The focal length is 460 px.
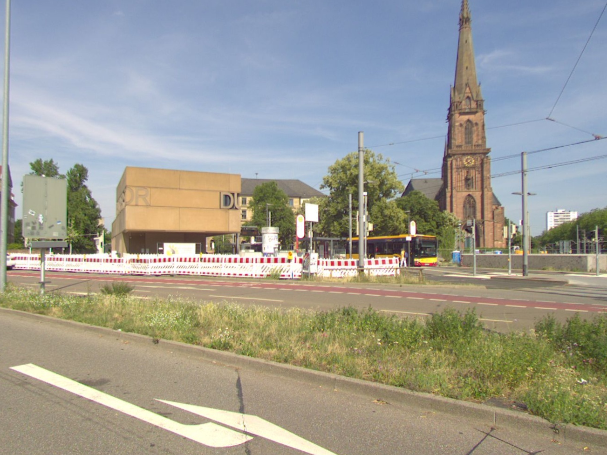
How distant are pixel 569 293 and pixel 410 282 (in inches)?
233

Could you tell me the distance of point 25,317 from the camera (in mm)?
9136

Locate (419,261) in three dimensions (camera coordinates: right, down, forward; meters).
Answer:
(9.99, 2.92, 41.05)

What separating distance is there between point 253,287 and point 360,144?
9.09m

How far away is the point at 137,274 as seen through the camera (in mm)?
28064

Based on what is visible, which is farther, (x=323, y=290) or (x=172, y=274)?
(x=172, y=274)

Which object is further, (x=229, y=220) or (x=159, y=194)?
(x=229, y=220)

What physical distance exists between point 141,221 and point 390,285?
2250cm

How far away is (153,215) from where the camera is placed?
35.0 meters

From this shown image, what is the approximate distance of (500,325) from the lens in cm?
967

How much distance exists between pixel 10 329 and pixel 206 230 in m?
28.9

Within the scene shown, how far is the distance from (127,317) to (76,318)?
42.9 inches

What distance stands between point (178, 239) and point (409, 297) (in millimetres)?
28307

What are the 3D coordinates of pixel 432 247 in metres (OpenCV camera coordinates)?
(11.36, 1.70, 42.02)

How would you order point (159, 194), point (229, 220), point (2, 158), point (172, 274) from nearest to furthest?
1. point (2, 158)
2. point (172, 274)
3. point (159, 194)
4. point (229, 220)

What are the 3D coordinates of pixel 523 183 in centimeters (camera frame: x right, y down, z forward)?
(1284, -253, 2826)

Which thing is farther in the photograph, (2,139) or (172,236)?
(172,236)

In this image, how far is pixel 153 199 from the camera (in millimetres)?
35098

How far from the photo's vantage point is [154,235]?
3837 centimetres

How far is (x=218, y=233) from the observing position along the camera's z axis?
37185 mm

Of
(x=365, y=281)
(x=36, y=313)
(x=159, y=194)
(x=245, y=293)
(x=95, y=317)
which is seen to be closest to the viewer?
(x=95, y=317)

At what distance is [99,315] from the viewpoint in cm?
920

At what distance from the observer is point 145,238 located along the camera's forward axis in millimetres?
38093
